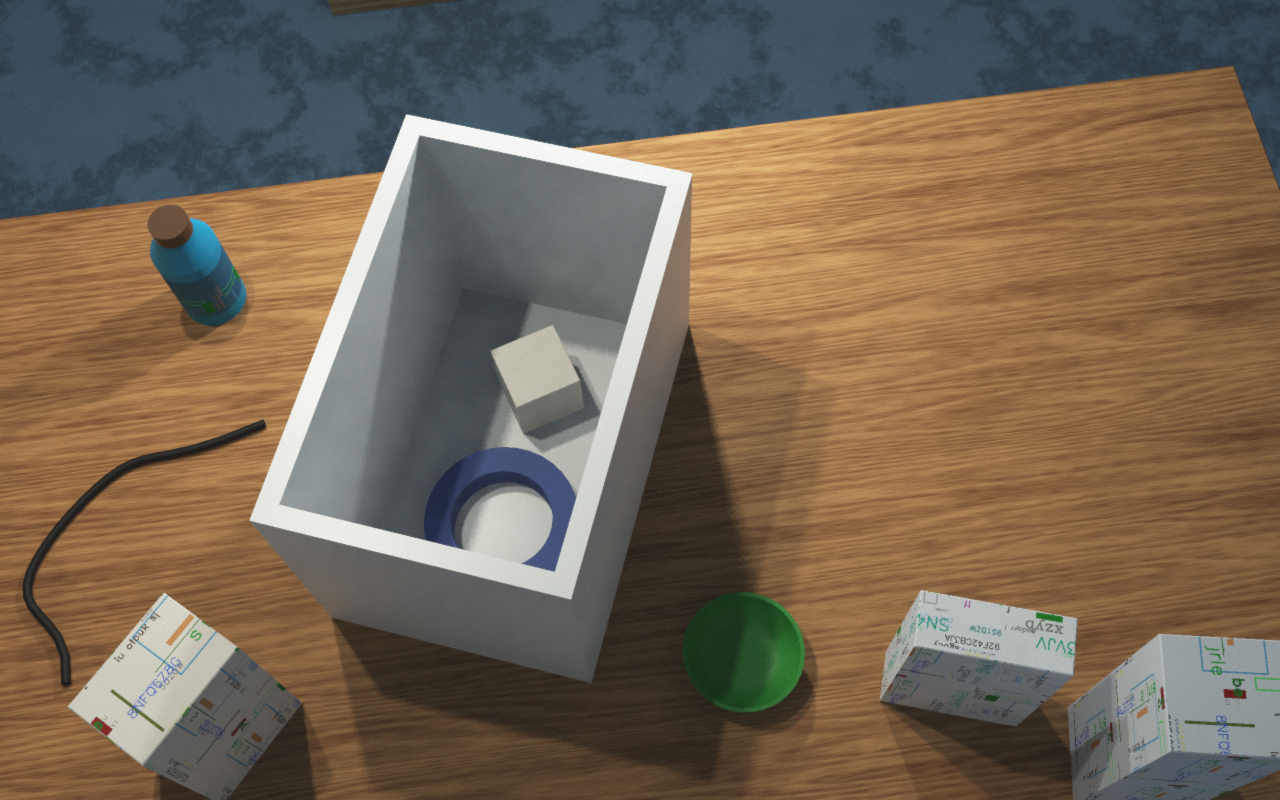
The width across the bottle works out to 1.9 inches.
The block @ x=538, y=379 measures 2.1 inches across.
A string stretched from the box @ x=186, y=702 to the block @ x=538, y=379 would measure 13.7 inches.
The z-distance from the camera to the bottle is 42.1 inches.
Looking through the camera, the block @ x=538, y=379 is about 41.7 inches away.
